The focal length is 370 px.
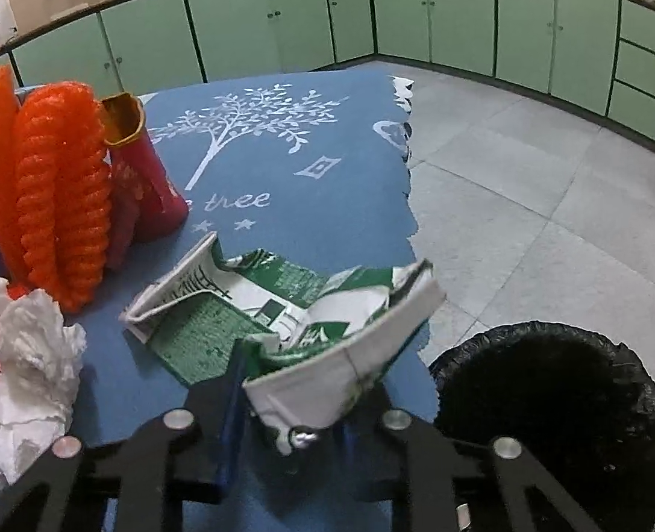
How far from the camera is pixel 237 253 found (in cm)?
19.0

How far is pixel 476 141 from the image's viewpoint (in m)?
1.330

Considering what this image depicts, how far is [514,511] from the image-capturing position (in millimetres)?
52

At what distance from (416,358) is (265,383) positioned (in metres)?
0.087

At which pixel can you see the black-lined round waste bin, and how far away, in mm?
[556,444], 399 mm

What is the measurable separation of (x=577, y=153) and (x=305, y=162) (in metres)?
1.526

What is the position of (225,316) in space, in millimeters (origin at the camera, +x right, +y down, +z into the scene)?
(-41, 20, 144)

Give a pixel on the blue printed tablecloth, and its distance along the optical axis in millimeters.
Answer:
(285, 149), 273 millimeters

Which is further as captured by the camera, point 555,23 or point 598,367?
point 555,23

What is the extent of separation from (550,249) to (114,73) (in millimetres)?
1824

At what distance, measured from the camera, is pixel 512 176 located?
1136mm

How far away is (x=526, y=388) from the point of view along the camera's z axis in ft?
1.302

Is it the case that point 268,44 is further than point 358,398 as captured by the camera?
Yes

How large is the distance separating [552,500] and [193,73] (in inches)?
77.43

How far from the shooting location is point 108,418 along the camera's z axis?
4.84 inches

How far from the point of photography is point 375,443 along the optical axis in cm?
7.8

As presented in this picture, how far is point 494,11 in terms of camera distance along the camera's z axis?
1.550 meters

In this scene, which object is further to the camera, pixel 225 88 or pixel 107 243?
pixel 225 88

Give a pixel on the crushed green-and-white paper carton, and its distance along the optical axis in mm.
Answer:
(285, 312), 144 mm

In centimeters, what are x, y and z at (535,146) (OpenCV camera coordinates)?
(87.2, -48.2, 129.6)
